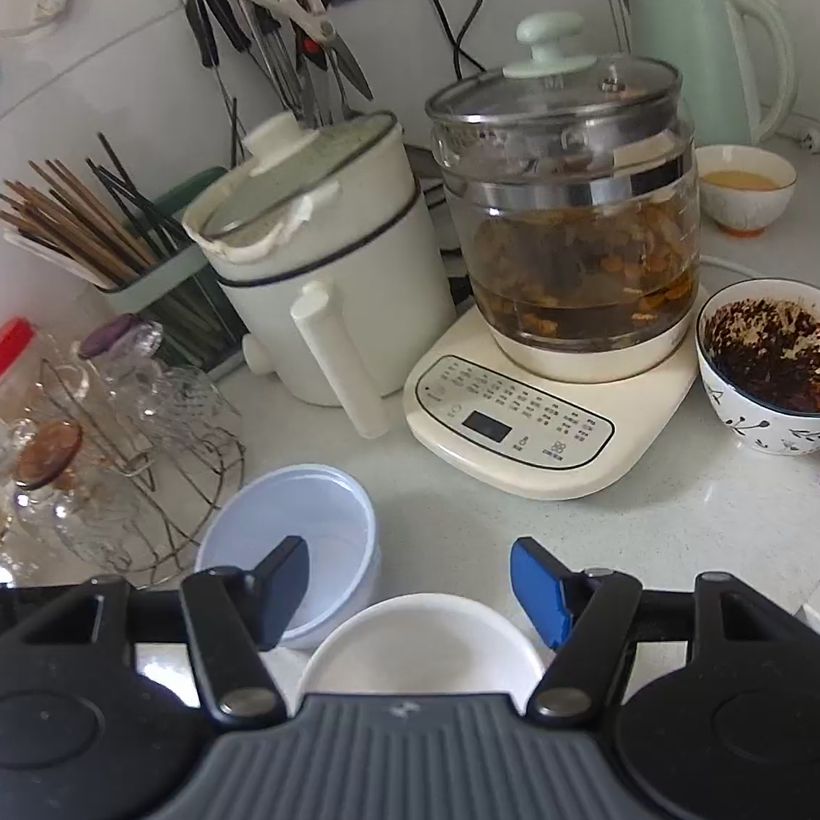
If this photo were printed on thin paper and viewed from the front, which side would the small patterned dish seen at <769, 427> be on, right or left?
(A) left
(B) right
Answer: B
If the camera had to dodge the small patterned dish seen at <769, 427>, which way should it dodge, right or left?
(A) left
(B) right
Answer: A
